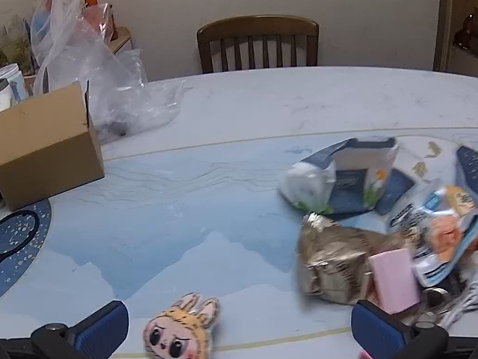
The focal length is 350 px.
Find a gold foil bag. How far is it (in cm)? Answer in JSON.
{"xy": [337, 265], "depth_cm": 23.5}
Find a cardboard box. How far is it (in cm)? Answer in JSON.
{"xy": [46, 149], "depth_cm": 35.7}
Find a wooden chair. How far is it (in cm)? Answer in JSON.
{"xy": [258, 27], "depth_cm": 113.2}
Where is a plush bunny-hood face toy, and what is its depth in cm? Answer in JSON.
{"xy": [182, 341], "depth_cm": 21.3}
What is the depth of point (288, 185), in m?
0.33
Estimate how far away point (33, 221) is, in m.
0.36
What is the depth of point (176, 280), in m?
0.29
